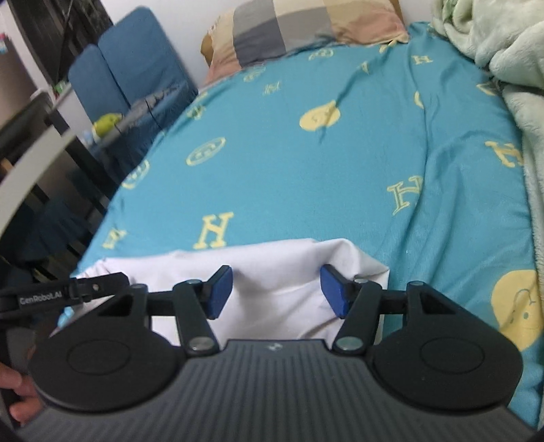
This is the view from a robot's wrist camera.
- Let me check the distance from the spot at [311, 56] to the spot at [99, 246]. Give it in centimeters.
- 67.0 centimeters
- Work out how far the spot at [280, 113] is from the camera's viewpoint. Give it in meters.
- 0.406 meters
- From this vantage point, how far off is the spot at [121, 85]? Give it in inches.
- 40.8 inches
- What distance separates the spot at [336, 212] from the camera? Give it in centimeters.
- 22.9 centimeters
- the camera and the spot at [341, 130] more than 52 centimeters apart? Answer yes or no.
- no
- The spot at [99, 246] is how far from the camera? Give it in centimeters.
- 35.1 centimeters
